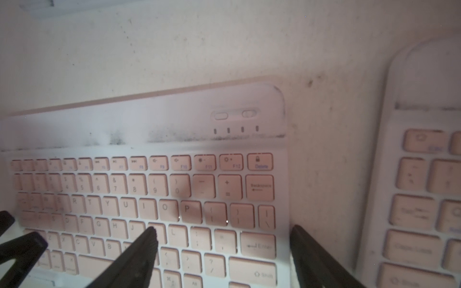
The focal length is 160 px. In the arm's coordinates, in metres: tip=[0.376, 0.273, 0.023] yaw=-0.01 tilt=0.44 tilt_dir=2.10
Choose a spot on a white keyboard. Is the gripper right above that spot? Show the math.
White keyboard: pixel (192, 177)
Going straight down, the gripper lands at: (228, 223)
Gap right in the image ≈ -0.025 m
Gap up in the image ≈ 0.028 m
Image right, in the arm's axes = (cos(yaw), sin(yaw)) = (cos(-0.01), sin(-0.01)) = (1.000, -0.010)
Image up, in the arm's axes = (-sin(yaw), cos(yaw)) = (0.010, 1.000)
Move = gap right × image right + gap up × image up = -0.025 × (1.000, -0.010) + 0.028 × (0.010, 1.000) = (-0.025, 0.028) m
Goal = tip + move = (0.376, 0.273) + (-0.025, 0.028) = (0.351, 0.301) m
Distance to move = √((-0.025)² + 0.028²) = 0.038 m
Lined up (within 0.02 m)? 0.038 ≥ 0.02, so no
